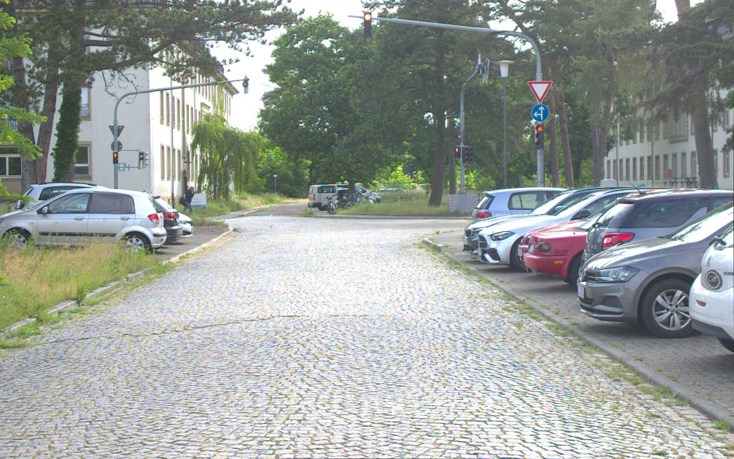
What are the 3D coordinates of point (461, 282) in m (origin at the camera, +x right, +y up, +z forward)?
(1.57, -0.93, 21.21)

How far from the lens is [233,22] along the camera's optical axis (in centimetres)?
4652

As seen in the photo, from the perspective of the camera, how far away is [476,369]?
1095cm

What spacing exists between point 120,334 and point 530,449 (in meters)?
7.23

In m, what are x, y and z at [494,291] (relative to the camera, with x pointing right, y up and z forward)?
(1.97, -1.00, 19.80)

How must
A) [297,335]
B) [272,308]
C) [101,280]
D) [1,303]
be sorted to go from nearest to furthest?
[297,335] → [1,303] → [272,308] → [101,280]

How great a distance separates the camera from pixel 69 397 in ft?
32.0

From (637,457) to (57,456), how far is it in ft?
10.9

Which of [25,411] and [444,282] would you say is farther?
[444,282]

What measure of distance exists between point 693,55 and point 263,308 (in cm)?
1572

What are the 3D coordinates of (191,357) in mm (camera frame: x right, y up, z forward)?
(-1540, -1173, 11640)

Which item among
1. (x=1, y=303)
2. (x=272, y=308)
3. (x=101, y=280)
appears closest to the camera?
(x=1, y=303)

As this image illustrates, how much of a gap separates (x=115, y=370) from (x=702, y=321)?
5092 mm

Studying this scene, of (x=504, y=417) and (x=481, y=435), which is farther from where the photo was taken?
(x=504, y=417)

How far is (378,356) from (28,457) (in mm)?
4663

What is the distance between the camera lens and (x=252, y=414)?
8.70m

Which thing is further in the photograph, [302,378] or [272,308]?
[272,308]

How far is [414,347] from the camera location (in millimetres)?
12413

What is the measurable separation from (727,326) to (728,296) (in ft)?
1.07

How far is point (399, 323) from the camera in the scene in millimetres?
14578

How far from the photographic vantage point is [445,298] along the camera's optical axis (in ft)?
58.7

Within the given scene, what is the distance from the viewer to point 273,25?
4765cm

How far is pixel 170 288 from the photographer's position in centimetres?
2027
